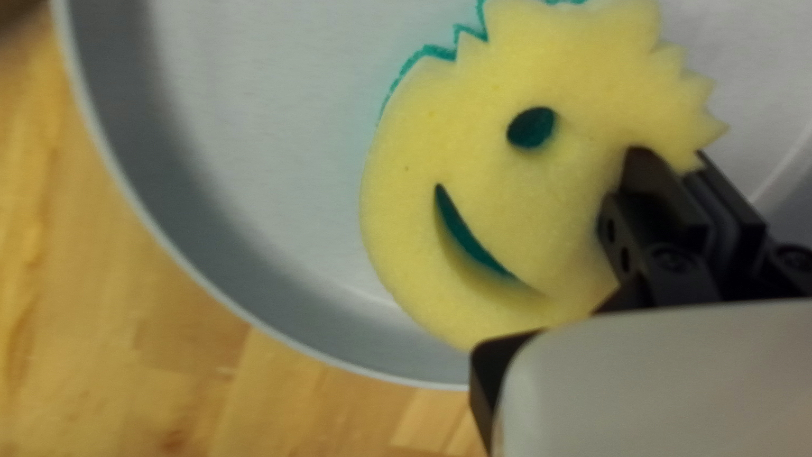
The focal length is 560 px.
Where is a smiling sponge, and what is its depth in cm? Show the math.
Position in the image: (477, 223)
Opposite edges: (403, 69), (600, 206)
Apparent size = sqrt((600 - 403)^2 + (206 - 69)^2) = 240 px
Actual size: about 6.3 cm
Distance = focal length * actual size / apparent size = 560 * 6.3 / 240 = 14.7 cm
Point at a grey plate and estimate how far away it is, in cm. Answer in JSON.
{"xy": [245, 20], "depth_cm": 15.8}
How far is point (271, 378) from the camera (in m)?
0.219
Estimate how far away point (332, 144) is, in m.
0.177
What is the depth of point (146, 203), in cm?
15.5
